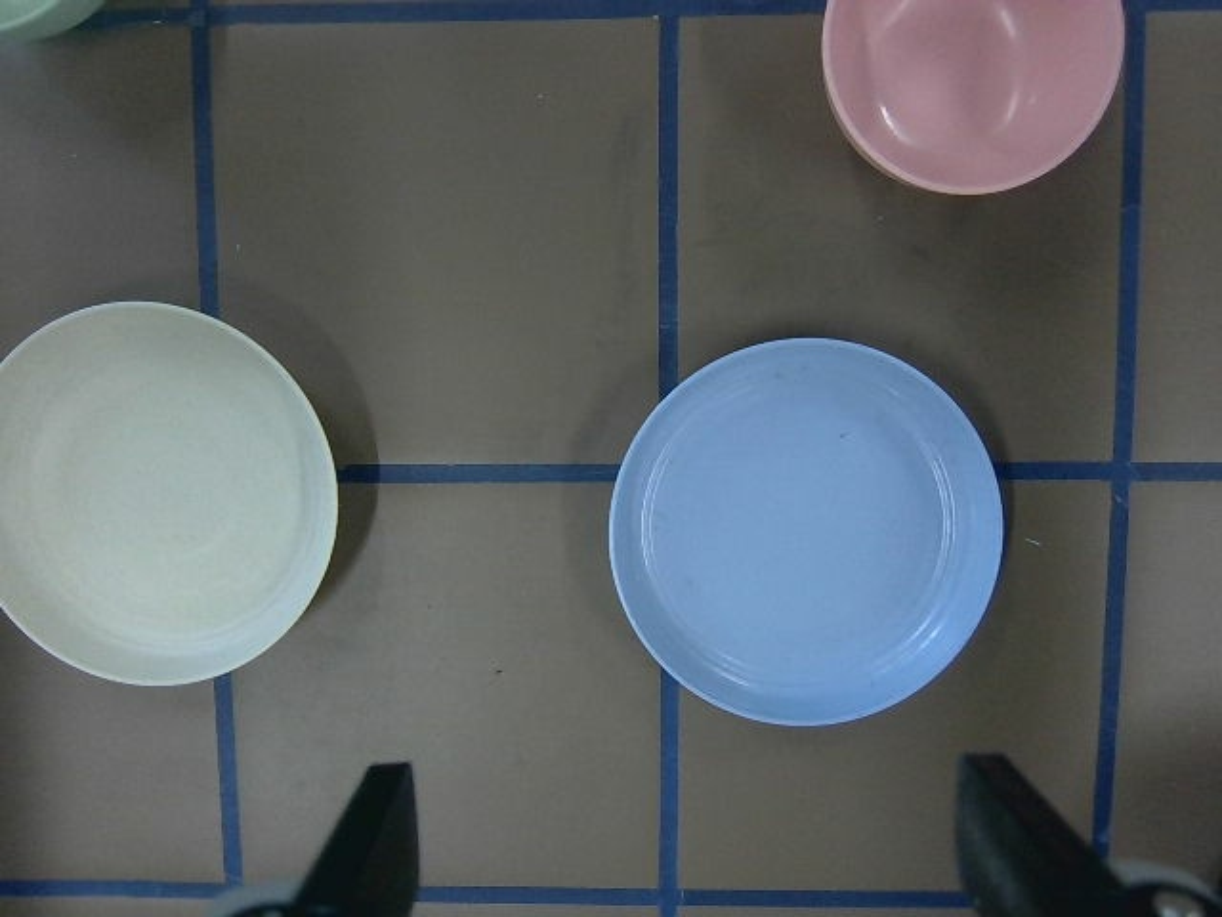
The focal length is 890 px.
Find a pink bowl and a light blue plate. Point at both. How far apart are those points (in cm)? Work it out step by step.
Pink bowl: pixel (965, 96), depth ≈ 45.6 cm
Light blue plate: pixel (808, 501), depth ≈ 47.6 cm
Difference across the image ≈ 22.3 cm
Depth difference = 47.6 - 45.6 = 2.0 cm
Straight-line distance = √(difference across the image² + depth difference²) = √(22.3² + 2.0²) = 22.4 cm
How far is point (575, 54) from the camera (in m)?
0.464
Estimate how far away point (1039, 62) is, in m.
0.444
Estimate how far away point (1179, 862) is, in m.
0.492
